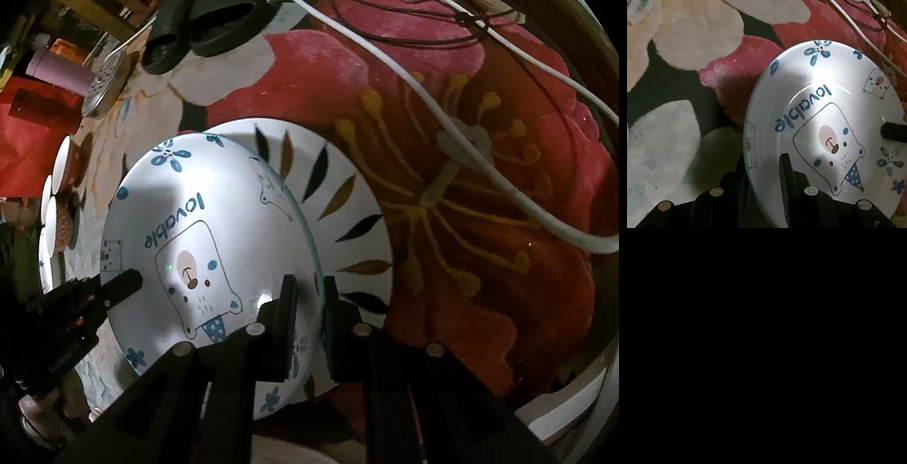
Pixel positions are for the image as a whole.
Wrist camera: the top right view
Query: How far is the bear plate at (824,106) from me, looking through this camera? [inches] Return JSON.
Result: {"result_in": 6.2}
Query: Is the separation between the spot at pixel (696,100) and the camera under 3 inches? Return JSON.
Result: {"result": false}
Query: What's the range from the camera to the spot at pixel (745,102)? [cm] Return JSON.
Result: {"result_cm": 17.0}
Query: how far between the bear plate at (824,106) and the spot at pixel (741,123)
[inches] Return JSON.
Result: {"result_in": 3.1}
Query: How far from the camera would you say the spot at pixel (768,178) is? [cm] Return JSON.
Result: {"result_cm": 11.8}
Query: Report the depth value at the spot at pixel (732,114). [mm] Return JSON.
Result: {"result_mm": 163}
